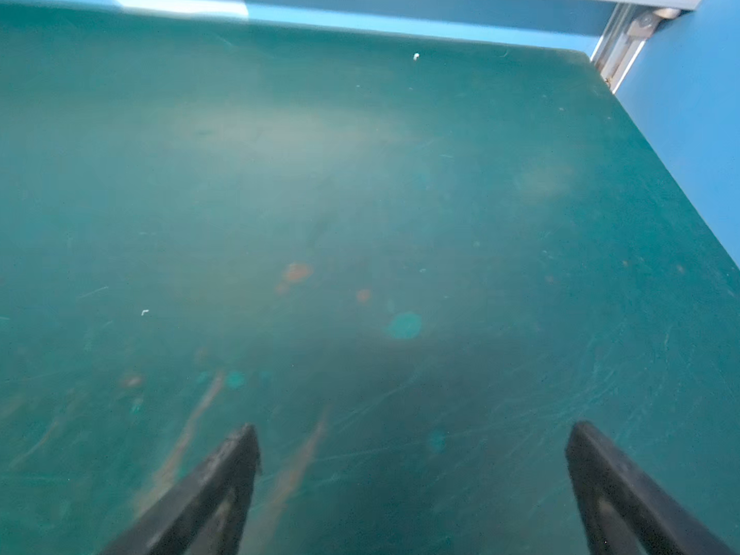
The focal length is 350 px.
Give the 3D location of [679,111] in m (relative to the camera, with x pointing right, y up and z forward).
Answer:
(0.282, 0.140, 0.273)

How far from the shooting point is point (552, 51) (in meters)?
0.356

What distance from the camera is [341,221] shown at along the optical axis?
22.6 cm

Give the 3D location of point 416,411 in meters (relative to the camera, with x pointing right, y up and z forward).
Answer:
(0.023, -0.059, 0.170)

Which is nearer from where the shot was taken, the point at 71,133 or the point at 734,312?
the point at 734,312

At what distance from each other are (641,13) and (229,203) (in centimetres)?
40.7

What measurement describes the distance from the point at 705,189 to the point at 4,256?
1.545ft

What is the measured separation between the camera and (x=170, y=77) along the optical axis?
301 mm

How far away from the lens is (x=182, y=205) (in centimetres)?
23.0

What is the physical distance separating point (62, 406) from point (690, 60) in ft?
1.603

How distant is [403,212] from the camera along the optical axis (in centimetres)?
23.1

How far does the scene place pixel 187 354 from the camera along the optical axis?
183mm

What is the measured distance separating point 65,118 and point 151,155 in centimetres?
7.7

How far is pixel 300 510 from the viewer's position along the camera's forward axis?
0.152 metres

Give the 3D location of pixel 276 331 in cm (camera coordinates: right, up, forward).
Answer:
(-4.7, -2.5, 18.9)

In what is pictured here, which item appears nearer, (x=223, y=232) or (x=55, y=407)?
(x=55, y=407)

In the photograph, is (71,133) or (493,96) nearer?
(71,133)

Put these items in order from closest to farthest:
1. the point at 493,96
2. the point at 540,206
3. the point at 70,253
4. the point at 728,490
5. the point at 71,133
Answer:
the point at 728,490 < the point at 70,253 < the point at 540,206 < the point at 71,133 < the point at 493,96

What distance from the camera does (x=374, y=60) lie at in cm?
32.8

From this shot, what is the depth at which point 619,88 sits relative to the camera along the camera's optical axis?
0.336 metres

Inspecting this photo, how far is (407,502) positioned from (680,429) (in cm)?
14.0

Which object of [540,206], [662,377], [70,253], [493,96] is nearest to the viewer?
[662,377]

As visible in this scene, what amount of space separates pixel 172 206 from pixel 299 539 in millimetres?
186
